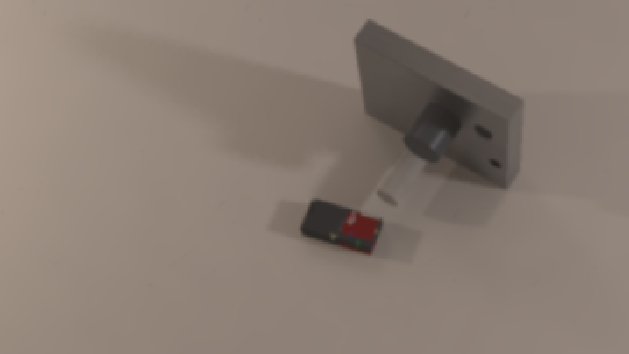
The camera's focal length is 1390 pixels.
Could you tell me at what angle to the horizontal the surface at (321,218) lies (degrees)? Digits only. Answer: 0
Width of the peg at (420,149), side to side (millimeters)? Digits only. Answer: 31
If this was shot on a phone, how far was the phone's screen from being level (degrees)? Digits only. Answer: 27
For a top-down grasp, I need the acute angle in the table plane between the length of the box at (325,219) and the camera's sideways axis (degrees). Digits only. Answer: 21
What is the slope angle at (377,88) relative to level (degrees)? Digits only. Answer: 90
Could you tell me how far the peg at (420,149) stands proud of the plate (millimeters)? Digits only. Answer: 31
